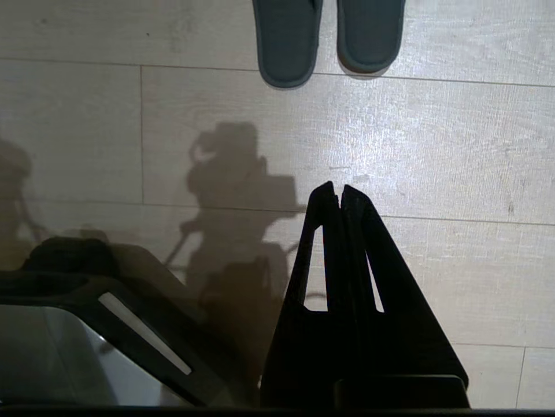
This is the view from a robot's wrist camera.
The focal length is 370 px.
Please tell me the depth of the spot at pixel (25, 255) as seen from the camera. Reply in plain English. The distance between the lens and the spot at pixel (25, 255) is 59.6 centimetres.
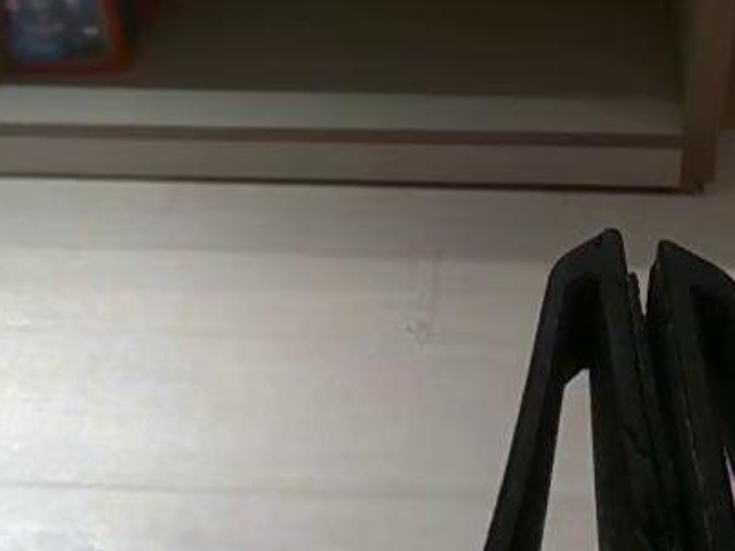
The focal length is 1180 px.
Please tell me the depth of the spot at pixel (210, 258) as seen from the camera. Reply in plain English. The distance between the lens and the spot at pixel (210, 258) is 126.8 centimetres.
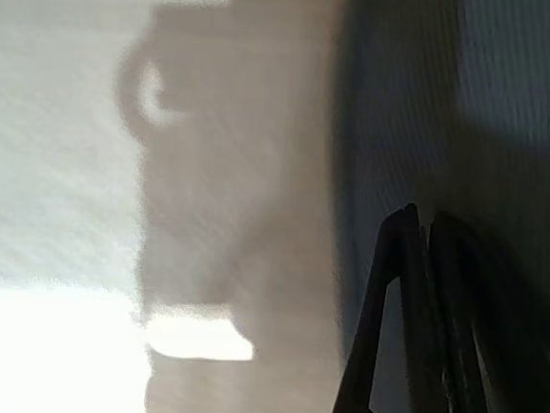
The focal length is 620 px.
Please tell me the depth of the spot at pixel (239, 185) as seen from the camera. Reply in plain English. The distance between the lens and the spot at pixel (239, 185) is 15.2 centimetres.
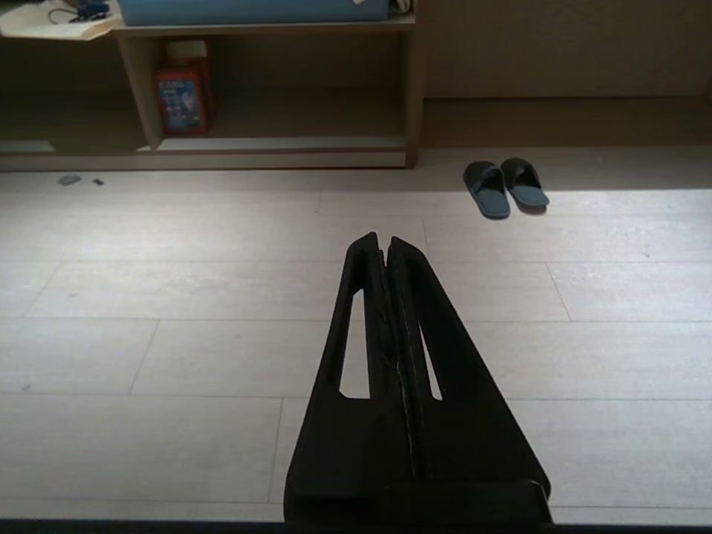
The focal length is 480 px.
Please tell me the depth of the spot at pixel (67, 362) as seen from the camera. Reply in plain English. The distance between the lens and the spot at pixel (67, 362) is 95.2 centimetres.
